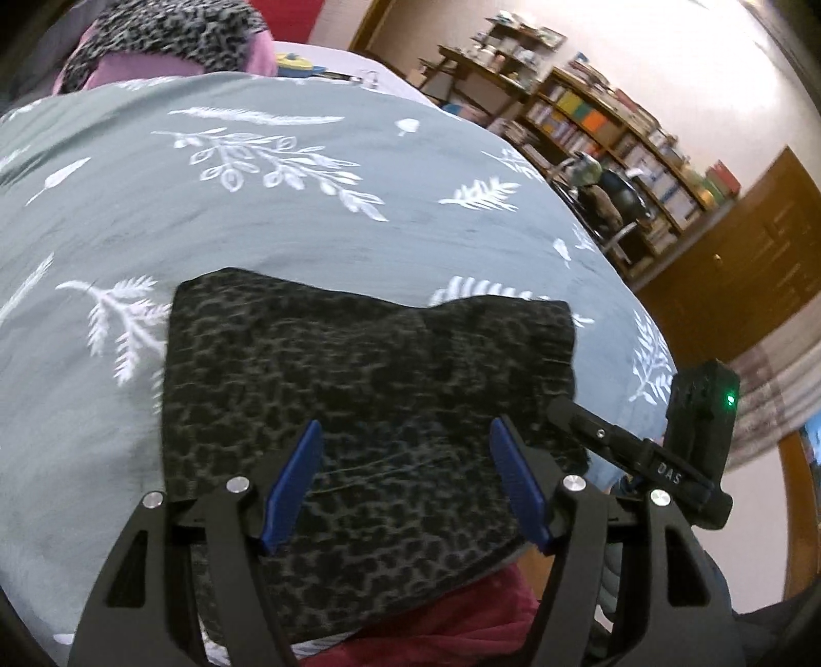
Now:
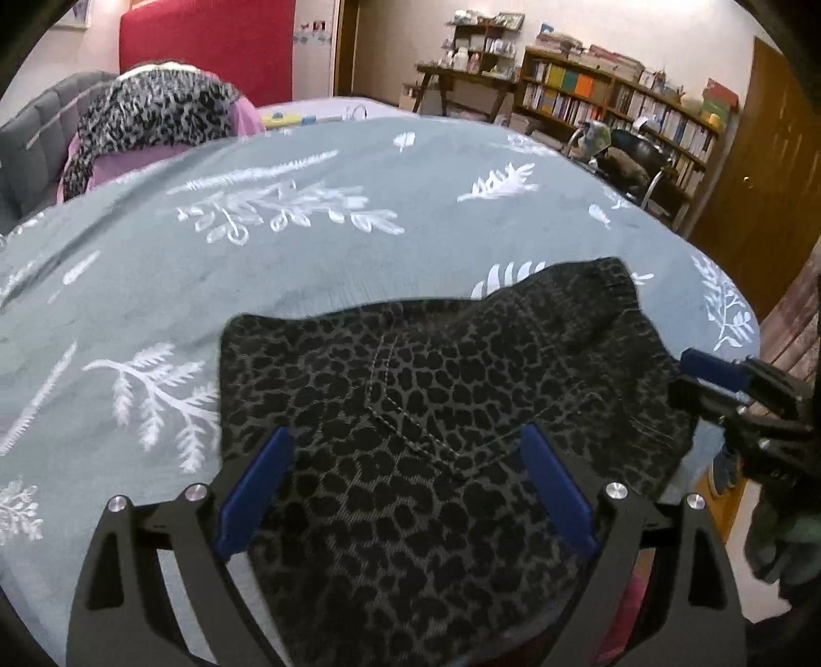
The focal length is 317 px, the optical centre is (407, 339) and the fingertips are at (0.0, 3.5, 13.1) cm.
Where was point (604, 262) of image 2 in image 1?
[551, 303]
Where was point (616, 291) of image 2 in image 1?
[552, 332]
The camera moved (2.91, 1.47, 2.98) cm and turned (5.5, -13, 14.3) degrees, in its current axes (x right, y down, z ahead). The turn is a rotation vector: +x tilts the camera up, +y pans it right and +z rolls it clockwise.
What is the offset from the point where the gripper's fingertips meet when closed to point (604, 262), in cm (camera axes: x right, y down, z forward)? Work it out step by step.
Match in image 1: (551, 303)
Lens distortion: too large to triangulate
Depth ≈ 21.3 cm
Right of the camera ≈ 15.9 cm
Down from the camera ≈ -6.2 cm
Offset = (right, down, depth) - fingertips = (15.9, -6.2, 21.3) - (0.0, 3.5, 13.1) = (15.9, -9.7, 8.2) cm
Would the fingertips close on that exact spot? no
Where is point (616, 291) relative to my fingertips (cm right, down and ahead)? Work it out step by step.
Match in image 1: (552, 332)
Lens distortion: too large to triangulate
Depth ≈ 19.9 cm
Right of the camera ≈ 15.8 cm
Down from the camera ≈ -3.6 cm
Offset = (right, down, depth) - fingertips = (15.8, -3.6, 19.9) - (0.0, 3.5, 13.1) = (15.8, -7.1, 6.8) cm
Would the fingertips close on that exact spot? no
